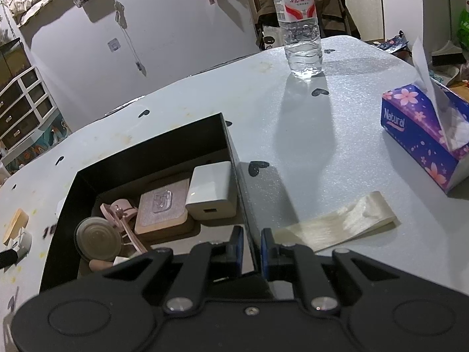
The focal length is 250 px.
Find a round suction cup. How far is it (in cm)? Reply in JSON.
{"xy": [98, 239], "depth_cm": 20.8}
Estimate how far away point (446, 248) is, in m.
0.150
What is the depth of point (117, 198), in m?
0.272
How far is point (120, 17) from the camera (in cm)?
82.8
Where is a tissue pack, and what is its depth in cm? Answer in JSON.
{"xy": [438, 138], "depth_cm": 17.1}
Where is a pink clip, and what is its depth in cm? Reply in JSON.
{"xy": [123, 217], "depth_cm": 23.0}
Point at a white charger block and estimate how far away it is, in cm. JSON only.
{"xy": [212, 191], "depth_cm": 22.1}
